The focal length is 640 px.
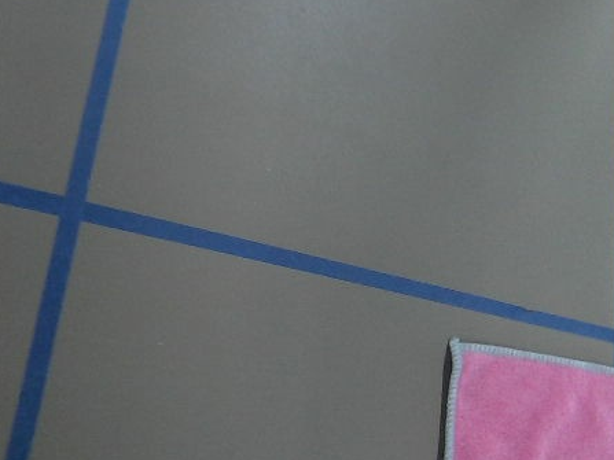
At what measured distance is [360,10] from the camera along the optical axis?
408mm

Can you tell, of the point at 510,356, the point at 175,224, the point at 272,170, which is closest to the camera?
the point at 175,224

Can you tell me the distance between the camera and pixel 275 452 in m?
0.337

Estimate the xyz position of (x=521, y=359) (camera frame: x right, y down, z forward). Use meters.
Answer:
(0.141, 0.086, 0.433)

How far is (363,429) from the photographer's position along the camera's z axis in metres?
0.367

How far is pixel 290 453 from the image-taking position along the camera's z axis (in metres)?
0.341

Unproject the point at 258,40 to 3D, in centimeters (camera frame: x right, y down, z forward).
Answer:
(-2.8, -10.8, 36.7)

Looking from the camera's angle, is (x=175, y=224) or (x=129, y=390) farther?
(x=175, y=224)

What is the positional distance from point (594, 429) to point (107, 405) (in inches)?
13.35

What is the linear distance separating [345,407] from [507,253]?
0.164 metres

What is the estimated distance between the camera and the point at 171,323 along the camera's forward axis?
0.317 meters

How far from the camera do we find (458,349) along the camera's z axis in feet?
1.332

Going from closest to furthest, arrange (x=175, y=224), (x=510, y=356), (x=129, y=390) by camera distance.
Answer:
(x=129, y=390)
(x=175, y=224)
(x=510, y=356)

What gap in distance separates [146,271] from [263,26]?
15.8 centimetres

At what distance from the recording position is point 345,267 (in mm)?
376

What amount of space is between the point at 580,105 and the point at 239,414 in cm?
35.4

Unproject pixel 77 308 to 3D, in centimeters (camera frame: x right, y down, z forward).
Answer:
(-10.9, 3.7, 29.4)

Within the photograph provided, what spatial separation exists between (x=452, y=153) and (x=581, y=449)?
0.221m

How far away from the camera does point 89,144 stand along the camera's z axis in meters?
0.308

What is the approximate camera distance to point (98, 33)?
0.318 m

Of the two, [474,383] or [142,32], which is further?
[474,383]

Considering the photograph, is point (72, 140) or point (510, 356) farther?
point (510, 356)

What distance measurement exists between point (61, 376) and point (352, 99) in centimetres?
23.2
